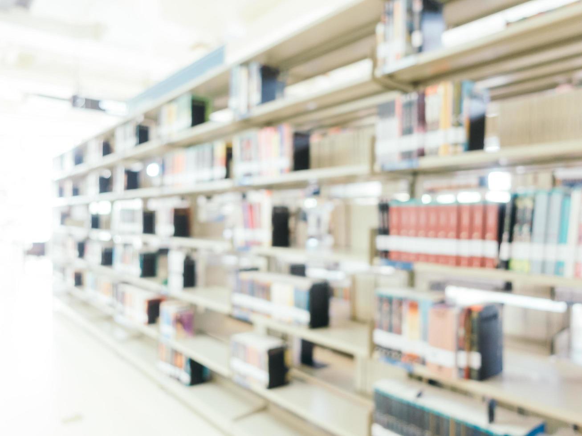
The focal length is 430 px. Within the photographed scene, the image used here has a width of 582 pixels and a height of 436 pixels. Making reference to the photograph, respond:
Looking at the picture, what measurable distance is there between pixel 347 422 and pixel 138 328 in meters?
2.58

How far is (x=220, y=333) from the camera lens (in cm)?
354

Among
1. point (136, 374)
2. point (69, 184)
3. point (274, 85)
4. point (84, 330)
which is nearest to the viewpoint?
point (274, 85)

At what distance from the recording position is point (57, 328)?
5149mm

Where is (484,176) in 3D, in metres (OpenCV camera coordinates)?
(1.19, -0.26, 2.66)

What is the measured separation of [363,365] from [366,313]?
28 cm

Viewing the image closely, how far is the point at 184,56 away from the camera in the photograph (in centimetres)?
602

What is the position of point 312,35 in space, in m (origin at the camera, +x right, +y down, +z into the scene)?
(0.11, -0.95, 2.25)

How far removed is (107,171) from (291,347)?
3.63 meters

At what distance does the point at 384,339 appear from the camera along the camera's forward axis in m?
1.84

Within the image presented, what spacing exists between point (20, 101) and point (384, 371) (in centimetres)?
850

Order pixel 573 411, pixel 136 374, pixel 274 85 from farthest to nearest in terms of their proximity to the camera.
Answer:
pixel 136 374 > pixel 274 85 > pixel 573 411

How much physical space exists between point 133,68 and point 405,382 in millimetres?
6492

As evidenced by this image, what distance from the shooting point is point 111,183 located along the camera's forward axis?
16.6ft

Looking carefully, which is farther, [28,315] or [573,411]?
[28,315]

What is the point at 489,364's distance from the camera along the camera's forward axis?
1602 millimetres

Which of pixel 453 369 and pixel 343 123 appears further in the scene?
pixel 343 123

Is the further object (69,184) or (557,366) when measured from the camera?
(69,184)

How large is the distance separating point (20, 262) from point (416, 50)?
10930 mm

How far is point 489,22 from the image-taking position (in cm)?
450

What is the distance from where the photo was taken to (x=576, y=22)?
1.41m

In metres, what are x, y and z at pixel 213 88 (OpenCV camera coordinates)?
(-0.56, -0.95, 3.16)

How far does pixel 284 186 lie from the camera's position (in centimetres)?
283
